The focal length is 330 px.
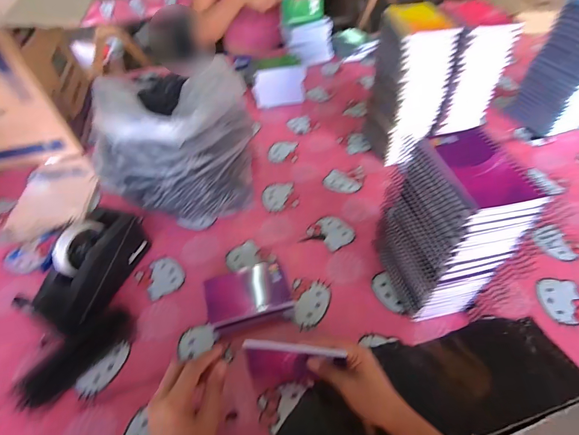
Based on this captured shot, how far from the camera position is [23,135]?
774mm

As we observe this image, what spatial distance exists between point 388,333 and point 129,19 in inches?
86.84

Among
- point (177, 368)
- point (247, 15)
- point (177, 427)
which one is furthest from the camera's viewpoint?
point (247, 15)

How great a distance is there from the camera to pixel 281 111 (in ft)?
3.038

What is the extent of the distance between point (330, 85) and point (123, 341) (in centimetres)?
86.1

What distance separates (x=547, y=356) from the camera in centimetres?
47.0

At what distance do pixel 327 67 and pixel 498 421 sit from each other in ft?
3.436

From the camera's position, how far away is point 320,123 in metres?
0.878

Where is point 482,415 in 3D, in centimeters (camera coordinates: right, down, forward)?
(24.9, 25.6, 42.4)

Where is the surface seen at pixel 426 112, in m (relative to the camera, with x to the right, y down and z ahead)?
(0.279, -0.212, 0.666)

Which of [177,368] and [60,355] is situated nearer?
[177,368]

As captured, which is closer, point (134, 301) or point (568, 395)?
point (568, 395)

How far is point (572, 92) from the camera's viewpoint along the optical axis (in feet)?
2.349

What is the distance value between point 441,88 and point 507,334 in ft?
1.447

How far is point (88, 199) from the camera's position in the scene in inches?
27.94

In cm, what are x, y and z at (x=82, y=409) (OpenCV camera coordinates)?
(-27.9, 25.9, 44.4)

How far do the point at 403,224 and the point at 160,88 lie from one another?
52.7 cm

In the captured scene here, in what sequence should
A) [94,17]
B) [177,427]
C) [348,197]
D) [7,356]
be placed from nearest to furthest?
[177,427] → [7,356] → [348,197] → [94,17]

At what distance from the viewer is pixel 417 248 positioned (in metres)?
0.440

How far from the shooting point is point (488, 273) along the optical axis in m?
0.434

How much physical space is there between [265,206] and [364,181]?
0.732ft

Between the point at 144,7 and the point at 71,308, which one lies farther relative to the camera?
the point at 144,7

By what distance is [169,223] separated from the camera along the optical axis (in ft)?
2.191
